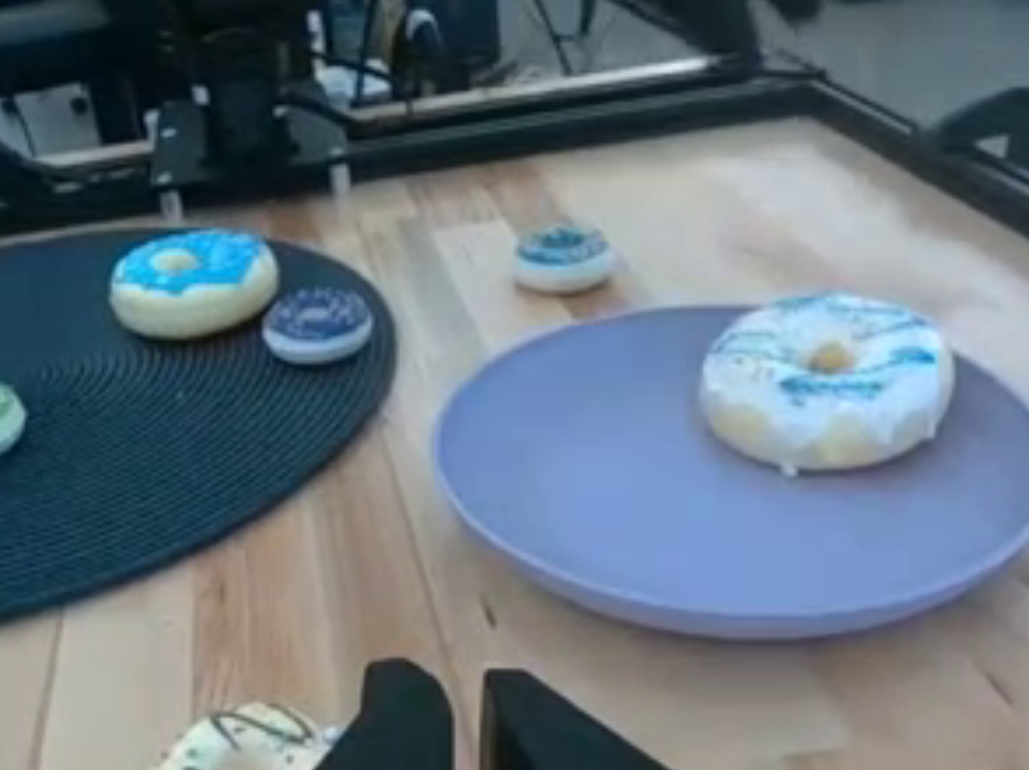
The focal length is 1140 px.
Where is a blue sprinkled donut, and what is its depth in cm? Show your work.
Position in the image: (197, 278)
Endpoints: (113, 285), (274, 285)
Apparent span = 274 - 113 = 161 px
Physical span: about 7.8 cm
Distance = focal length * physical span / apparent span = 1140 * 7.8 / 161 = 55.2 cm
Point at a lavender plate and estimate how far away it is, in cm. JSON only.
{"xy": [694, 544], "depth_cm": 36.3}
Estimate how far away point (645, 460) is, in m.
0.405
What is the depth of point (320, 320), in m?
0.516
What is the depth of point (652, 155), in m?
0.710
